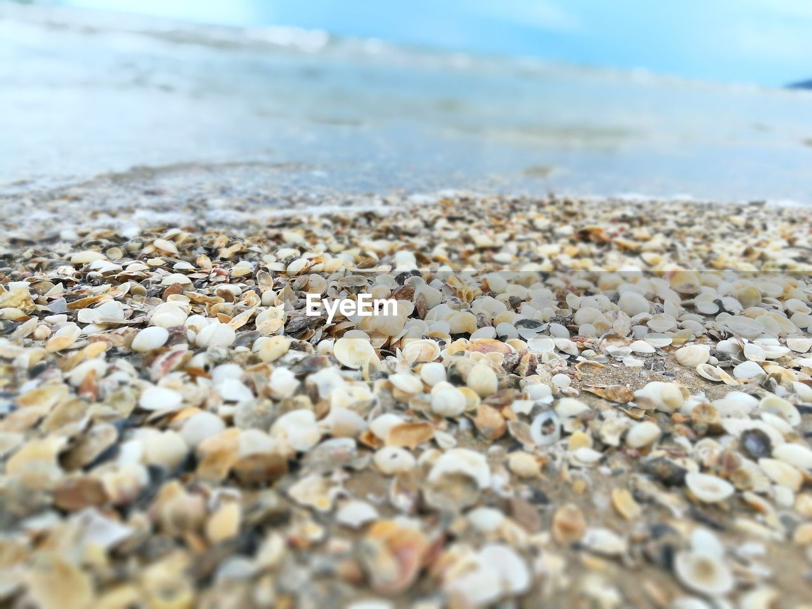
So how far is the seashell at (392,556) from the white shell at (703,573)? -> The segment joining the seashell at (392,556) and the white shell at (703,573) has a length of 11 cm.
What's the grasp width for the seashell at (392,556)? -> The estimated width of the seashell at (392,556) is 3 cm.
Estimate how far from the lens the white shell at (703,573) is. -> In camera coordinates, the white shell at (703,573) has a depth of 23 cm.
